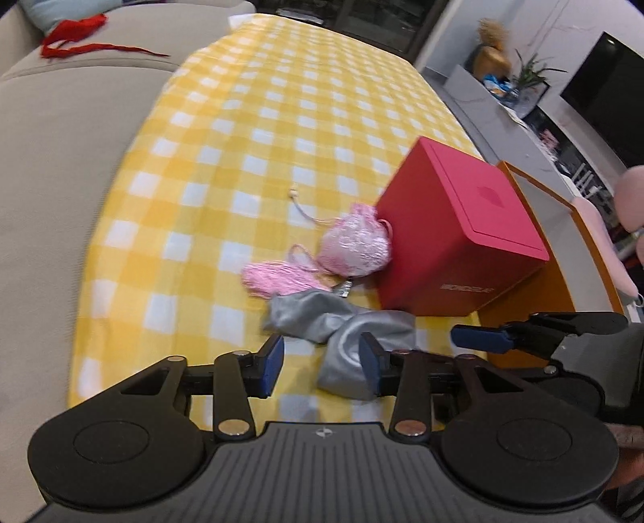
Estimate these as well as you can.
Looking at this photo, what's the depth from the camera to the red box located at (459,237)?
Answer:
17.9 cm, roughly.
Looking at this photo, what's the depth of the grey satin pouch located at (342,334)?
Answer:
20.5 cm, roughly.
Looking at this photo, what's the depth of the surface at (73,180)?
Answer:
22.8 cm, roughly.
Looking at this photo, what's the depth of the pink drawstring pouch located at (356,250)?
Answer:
24.5 cm, roughly.
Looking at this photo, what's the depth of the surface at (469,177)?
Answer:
21.8 cm, roughly.
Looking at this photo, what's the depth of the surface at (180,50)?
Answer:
44.3 cm, roughly.
